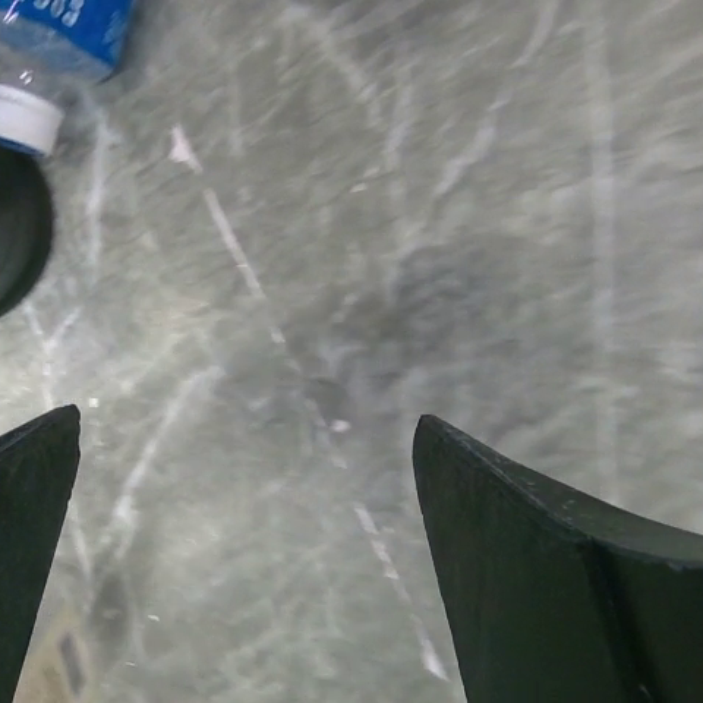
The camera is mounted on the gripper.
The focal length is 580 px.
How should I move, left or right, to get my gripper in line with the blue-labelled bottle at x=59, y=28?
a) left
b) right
a
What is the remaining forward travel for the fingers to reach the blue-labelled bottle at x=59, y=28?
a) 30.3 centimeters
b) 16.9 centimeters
b
